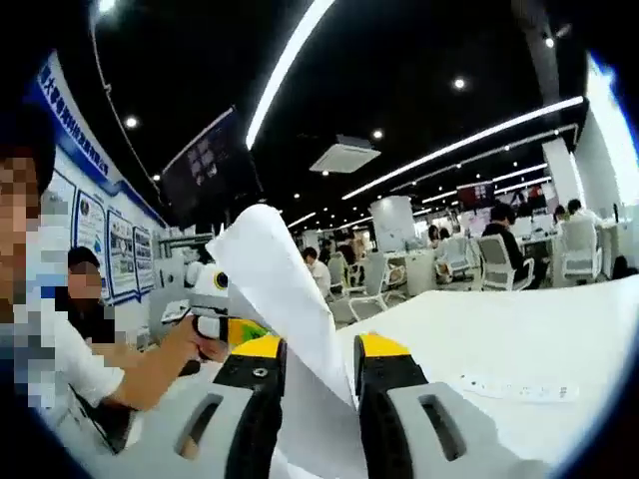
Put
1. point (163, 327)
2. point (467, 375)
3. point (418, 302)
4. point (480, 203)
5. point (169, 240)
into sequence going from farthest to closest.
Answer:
point (169, 240) > point (480, 203) > point (163, 327) > point (418, 302) > point (467, 375)

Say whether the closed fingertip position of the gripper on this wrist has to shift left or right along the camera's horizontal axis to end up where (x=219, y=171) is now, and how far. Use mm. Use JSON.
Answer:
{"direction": "left", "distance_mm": 397}

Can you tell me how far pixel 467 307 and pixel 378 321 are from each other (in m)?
0.342

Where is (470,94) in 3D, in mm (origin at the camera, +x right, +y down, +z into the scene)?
(2331, -2290, 1973)

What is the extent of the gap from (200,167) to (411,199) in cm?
632.5

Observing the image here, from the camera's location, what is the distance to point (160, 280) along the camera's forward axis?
3.428 m

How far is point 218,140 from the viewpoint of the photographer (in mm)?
664

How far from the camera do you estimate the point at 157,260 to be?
363.2 centimetres

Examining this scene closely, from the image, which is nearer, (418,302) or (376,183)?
(418,302)

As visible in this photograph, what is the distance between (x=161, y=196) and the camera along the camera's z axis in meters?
3.656

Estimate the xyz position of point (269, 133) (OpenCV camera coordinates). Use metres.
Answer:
(-0.781, -1.690, 2.869)

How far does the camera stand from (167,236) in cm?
419.0

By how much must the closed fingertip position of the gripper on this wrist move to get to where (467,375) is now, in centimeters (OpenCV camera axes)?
(27.4, 20.2, 13.9)

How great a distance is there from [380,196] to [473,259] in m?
3.649

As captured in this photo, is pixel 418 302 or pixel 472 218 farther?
pixel 472 218

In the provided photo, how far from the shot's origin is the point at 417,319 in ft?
2.072

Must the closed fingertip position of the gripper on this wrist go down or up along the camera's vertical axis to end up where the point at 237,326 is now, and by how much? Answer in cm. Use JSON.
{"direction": "down", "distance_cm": 8.3}

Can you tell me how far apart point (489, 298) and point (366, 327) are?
0.506 m

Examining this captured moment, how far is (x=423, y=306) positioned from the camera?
2.463ft

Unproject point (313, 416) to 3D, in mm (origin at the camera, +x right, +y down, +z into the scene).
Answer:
(-11, 290, 260)

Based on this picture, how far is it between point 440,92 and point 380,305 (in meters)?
3.045

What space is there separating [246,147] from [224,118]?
0.162m

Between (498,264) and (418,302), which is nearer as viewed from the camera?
(418,302)

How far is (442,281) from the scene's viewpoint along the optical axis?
327.1 centimetres

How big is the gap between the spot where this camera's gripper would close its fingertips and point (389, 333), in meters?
0.543

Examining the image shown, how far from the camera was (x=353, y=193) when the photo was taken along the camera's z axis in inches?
211.18

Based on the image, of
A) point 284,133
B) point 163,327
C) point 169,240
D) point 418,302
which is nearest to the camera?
point 418,302
